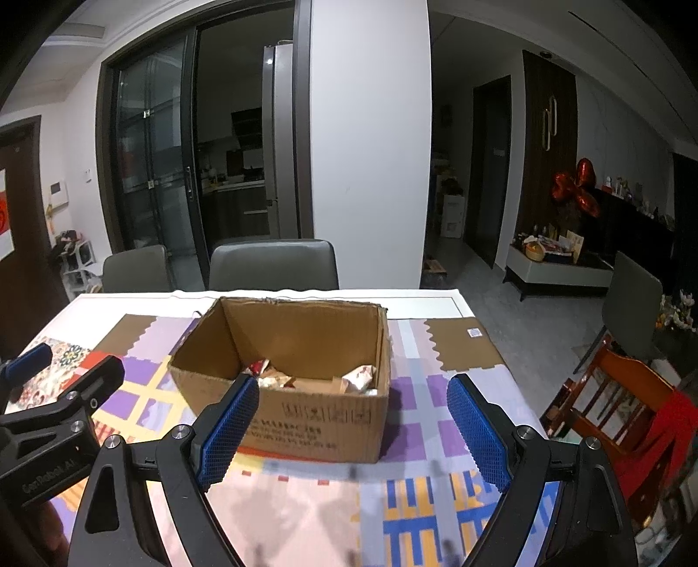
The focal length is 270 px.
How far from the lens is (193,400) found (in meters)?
0.251

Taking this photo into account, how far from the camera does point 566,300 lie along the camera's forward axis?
2030 millimetres

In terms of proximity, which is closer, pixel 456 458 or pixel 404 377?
pixel 456 458

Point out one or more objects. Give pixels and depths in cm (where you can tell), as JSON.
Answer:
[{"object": "wooden chair", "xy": [620, 401]}, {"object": "patterned tablecloth", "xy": [419, 419], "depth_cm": 35.5}, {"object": "open cardboard box", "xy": [314, 428], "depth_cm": 24.6}]

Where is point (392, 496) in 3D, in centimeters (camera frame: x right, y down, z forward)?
(4.6, 23.2, 25.5)

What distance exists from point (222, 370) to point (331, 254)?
443 mm

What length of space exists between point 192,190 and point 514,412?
175.4 cm

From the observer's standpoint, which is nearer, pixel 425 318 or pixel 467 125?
pixel 425 318

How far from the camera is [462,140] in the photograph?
9.481 ft

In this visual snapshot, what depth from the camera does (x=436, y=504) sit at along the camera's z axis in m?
0.240

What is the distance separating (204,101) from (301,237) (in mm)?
3071

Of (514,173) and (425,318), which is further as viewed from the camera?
(514,173)

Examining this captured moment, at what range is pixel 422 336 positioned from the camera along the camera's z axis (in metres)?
0.525

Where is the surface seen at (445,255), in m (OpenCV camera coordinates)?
(1.034, -0.503, 2.882)

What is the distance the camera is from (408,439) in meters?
0.326

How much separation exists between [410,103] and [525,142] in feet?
4.688

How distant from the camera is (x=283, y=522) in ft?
0.727

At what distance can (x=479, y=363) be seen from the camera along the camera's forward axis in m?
0.447
